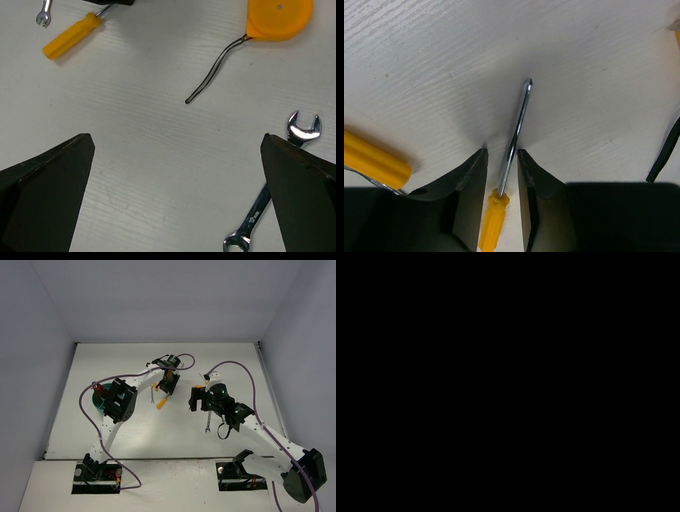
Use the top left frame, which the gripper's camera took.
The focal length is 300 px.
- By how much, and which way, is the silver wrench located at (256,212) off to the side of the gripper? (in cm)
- Roughly 7.2cm right for the silver wrench located at (256,212).
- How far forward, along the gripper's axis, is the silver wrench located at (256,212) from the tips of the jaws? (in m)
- Roughly 0.014m.
